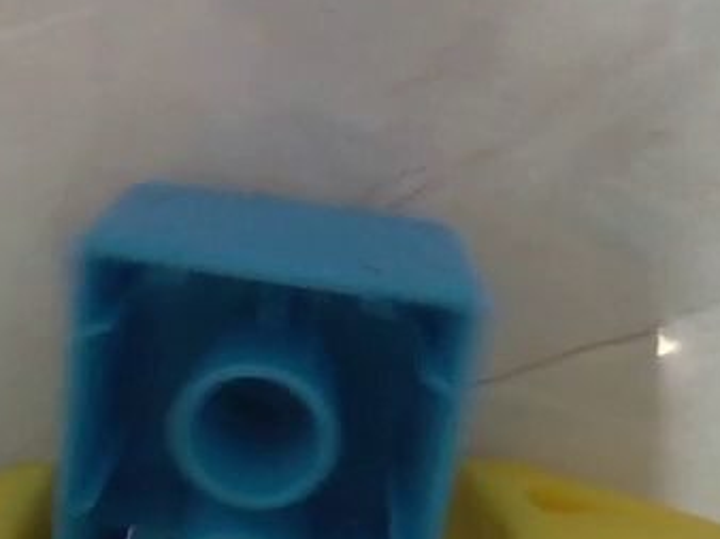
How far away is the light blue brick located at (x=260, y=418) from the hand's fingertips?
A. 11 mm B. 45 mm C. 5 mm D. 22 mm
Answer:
D
